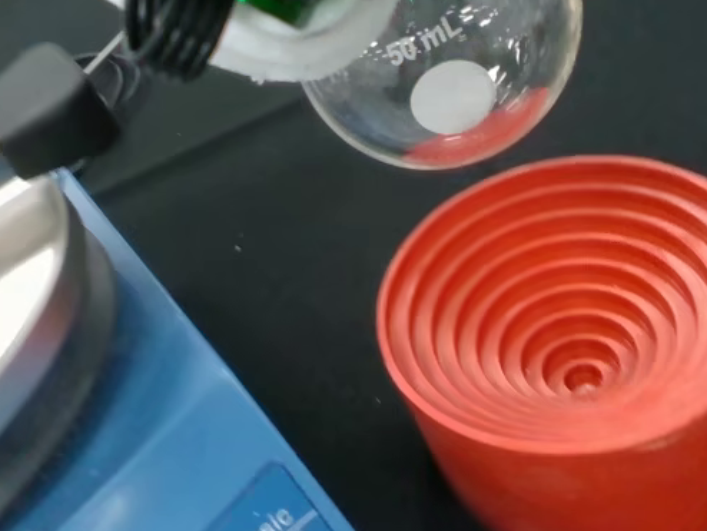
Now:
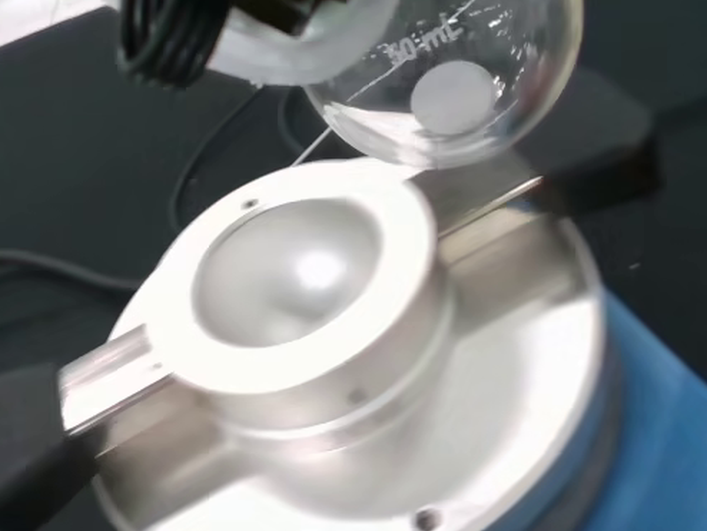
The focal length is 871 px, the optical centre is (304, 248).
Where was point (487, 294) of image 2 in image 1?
out of view
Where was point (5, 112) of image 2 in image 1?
out of view
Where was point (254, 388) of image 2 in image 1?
out of view
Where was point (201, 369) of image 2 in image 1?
out of view
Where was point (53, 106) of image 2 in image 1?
out of view
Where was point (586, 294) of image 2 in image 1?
[54, 246]
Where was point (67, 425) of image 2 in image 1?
out of view
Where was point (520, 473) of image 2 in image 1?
out of view
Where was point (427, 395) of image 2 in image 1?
out of view
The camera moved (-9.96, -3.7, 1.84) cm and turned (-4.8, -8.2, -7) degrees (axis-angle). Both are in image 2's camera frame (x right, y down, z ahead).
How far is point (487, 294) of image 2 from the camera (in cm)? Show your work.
Same point in image 1: out of view, so can't triangulate
Depth by eye ≈ 22.5 cm
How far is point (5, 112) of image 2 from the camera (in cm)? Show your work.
Same point in image 1: out of view, so can't triangulate
Depth by eye ≈ 61.7 cm
